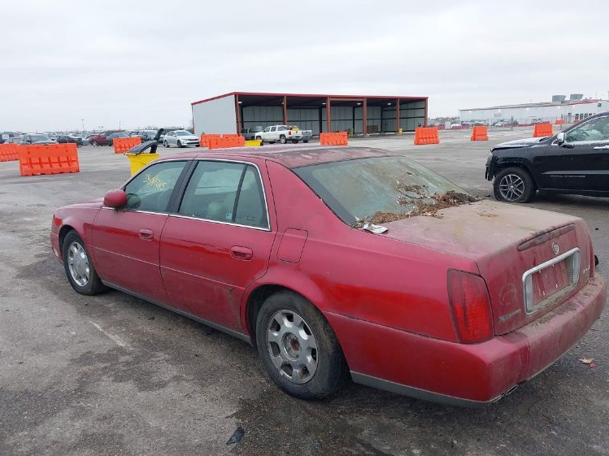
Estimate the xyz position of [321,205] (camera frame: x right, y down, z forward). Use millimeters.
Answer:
(103, -137, 3075)

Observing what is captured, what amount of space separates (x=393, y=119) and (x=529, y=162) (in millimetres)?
57637

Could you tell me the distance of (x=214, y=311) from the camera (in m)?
3.61

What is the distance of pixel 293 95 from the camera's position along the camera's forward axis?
51933 mm

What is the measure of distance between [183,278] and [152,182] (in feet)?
3.52

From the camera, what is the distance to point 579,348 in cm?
372

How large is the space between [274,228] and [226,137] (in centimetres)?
3118

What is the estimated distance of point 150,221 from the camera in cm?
413

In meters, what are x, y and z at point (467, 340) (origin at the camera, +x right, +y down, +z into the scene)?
(0.78, 0.54, 2.41)

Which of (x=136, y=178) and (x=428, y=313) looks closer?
(x=428, y=313)

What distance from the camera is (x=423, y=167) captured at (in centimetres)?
424

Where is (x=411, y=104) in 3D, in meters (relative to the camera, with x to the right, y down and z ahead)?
(13.35, -15.37, 63.82)

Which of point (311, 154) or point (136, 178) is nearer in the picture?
point (311, 154)

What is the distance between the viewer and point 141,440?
2.78 metres

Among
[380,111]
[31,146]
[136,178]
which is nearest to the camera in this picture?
[136,178]

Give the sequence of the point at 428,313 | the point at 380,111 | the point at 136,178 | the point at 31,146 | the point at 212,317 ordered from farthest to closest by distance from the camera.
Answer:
the point at 380,111 > the point at 31,146 > the point at 136,178 > the point at 212,317 > the point at 428,313

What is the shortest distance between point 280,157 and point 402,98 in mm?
60941

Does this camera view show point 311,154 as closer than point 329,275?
No

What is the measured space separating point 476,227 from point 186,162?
2.33 m

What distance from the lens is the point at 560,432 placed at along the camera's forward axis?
2747 millimetres

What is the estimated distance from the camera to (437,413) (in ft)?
9.81

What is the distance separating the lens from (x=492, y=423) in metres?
2.88

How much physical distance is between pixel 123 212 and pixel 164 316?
1006mm
